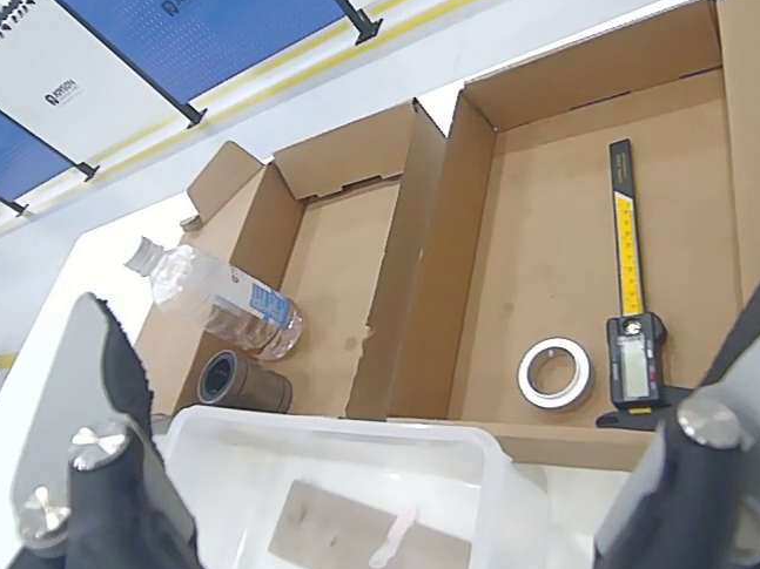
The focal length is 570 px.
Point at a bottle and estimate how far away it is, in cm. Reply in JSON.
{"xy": [195, 286], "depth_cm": 48.2}
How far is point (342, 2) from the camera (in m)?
2.682
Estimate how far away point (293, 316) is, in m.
0.563
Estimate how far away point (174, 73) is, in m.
3.391
